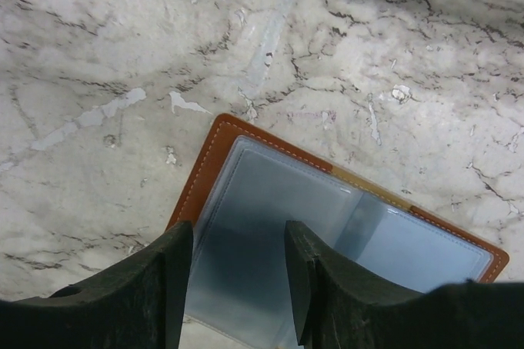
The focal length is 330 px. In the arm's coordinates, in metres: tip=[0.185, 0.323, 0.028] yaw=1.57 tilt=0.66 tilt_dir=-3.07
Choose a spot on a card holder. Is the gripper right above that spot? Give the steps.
Card holder: at (260, 184)
Spot straight below the gripper: (242, 216)
Error right in the picture ≈ 0.009 m
Error up in the picture ≈ 0.016 m
Picture right, in the arm's axes = (cos(yaw), sin(yaw)) = (cos(1.57), sin(1.57)) = (0.001, 1.000)
Picture up, in the arm's axes = (-sin(yaw), cos(yaw)) = (-1.000, 0.001)
Move = error right · picture right + error up · picture up = 0.009 · (0.001, 1.000) + 0.016 · (-1.000, 0.001) = (-0.016, 0.009) m
New position = tip + move = (0.185, 0.323) + (-0.016, 0.009) = (0.169, 0.332) m
Distance to move = √((-0.016)² + 0.009²) = 0.018 m
Lined up (within 0.02 m)? 0.018 < 0.02, so yes
